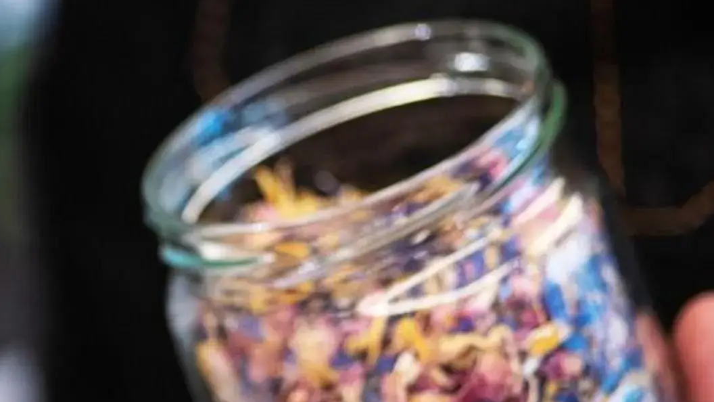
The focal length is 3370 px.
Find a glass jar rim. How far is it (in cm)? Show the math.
Location: (337, 57)
Endpoints: (147, 207), (552, 73)
Size in pixels = sqrt((552 - 147)^2 + (207 - 73)^2) = 427 px
Physical size ≈ 8.1 cm
Depth = focal length * physical size / size in pixels = 3370 * 8.1 / 427 = 63.9 cm
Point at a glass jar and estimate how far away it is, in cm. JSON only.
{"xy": [418, 339], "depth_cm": 57.9}
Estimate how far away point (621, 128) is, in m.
0.693
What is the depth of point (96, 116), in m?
0.778
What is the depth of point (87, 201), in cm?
78.3
